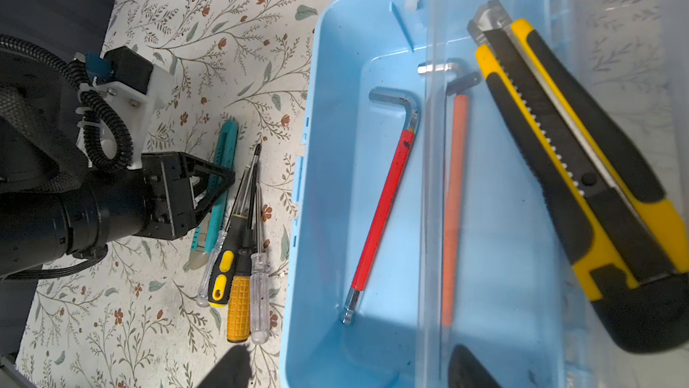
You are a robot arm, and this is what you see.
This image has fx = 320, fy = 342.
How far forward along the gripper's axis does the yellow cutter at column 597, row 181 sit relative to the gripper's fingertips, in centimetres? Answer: 5.3
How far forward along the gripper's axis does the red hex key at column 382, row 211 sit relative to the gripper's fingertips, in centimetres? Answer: 15.7
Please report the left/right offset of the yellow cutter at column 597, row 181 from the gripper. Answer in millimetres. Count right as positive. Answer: 103
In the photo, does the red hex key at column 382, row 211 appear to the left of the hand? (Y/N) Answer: N
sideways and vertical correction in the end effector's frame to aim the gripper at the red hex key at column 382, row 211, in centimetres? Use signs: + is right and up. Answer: 2.9, -4.6
